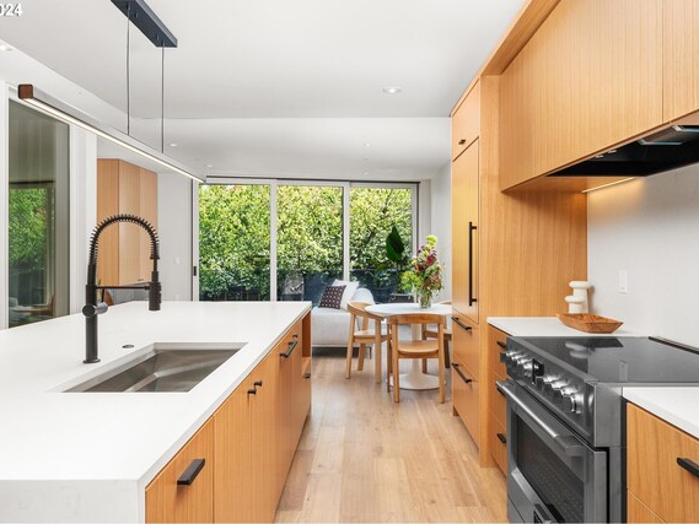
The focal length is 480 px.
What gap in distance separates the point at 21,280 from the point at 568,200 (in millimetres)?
4078

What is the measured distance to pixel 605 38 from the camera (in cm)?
156

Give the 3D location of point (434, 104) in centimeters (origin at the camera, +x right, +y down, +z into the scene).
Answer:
(66, -122, 372)

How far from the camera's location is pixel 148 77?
3220 millimetres

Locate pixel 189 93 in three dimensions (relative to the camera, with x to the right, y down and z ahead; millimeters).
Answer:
(-1164, -1228, 3530)

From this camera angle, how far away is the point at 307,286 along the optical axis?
7587mm

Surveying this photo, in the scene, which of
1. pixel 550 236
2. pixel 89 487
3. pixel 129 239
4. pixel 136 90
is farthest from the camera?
pixel 129 239

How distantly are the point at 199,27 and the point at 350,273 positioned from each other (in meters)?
5.44

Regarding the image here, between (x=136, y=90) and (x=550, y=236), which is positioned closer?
(x=550, y=236)

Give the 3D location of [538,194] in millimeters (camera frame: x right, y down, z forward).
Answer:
(1058, -378, 2661)

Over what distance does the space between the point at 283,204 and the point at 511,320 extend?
17.9 feet

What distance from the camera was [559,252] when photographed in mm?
2664

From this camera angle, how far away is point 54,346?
175cm

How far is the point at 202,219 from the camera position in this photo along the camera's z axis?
748 centimetres

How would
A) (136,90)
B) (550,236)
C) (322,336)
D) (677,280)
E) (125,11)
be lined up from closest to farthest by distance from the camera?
(677,280)
(125,11)
(550,236)
(136,90)
(322,336)

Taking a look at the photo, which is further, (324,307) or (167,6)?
(324,307)

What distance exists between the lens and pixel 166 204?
7431 millimetres

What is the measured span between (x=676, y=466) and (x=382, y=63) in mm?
2537

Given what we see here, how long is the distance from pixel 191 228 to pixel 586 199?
611 cm

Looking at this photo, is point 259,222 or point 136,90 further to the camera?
point 259,222

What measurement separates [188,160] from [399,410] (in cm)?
468

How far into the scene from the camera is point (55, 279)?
430 centimetres

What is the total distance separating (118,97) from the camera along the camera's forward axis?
3.60m
